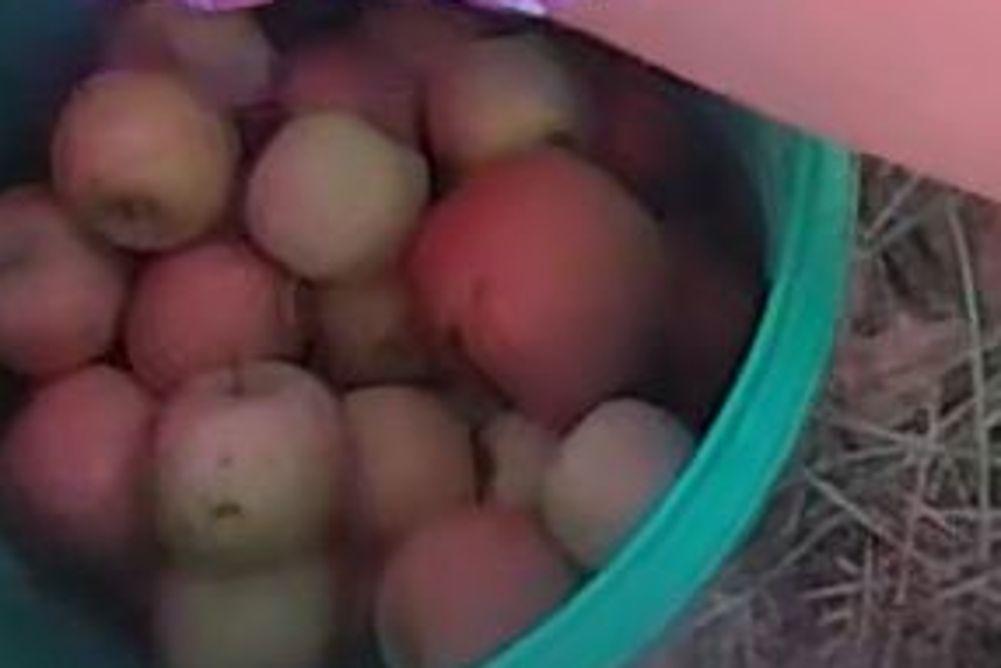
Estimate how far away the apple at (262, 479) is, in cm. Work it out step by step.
Endpoints: (254, 362), (252, 570)
True size ≈ 5.5 cm
Size in pixels = sqrt((254 - 252)^2 + (570 - 362)^2) = 208 px
Focal length ≈ 1980 px
Distance = focal length * true size / size in pixels = 1980 * 5.5 / 208 = 52.4 cm
